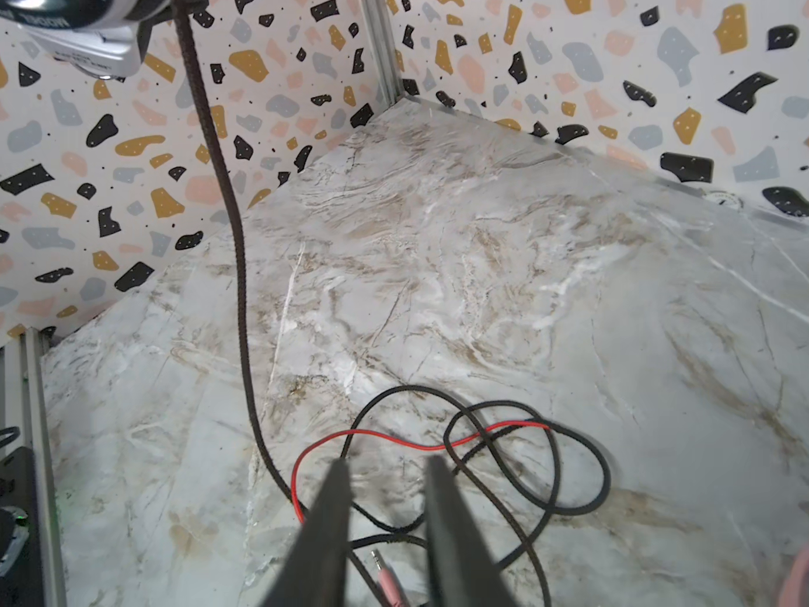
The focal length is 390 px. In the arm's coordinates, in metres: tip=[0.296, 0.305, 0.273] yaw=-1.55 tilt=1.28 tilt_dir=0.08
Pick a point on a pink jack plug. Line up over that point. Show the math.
Pink jack plug: at (391, 579)
Spot straight below the gripper: below the picture
Offset right in the picture ≈ -0.051 m
Offset up in the picture ≈ 0.021 m
Picture right, in the arm's axes = (cos(yaw), sin(yaw)) = (cos(-1.55), sin(-1.55)) = (0.021, -1.000)
Picture up, in the arm's axes = (-sin(yaw), cos(yaw)) = (1.000, 0.021)
Move = offset right · picture right + offset up · picture up = -0.051 · (0.021, -1.000) + 0.021 · (1.000, 0.021) = (0.020, 0.051) m
Target = tip + move = (0.296, 0.305) + (0.020, 0.051) = (0.316, 0.356) m
Length of the move = √(0.020² + 0.051²) = 0.055 m
Lined up already (within 0.02 m)? 0.055 ≥ 0.02, so no
